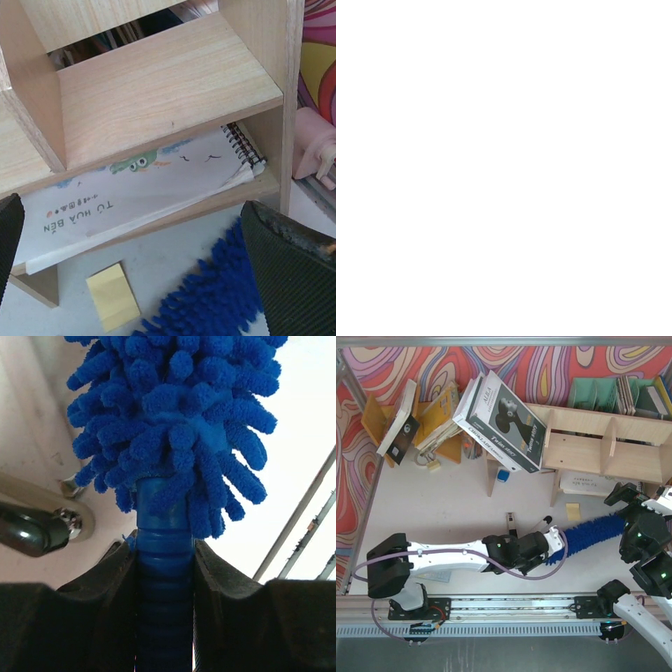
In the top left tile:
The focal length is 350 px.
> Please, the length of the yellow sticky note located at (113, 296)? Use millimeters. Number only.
78
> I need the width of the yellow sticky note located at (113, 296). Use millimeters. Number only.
53
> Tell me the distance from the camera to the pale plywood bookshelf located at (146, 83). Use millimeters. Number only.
321
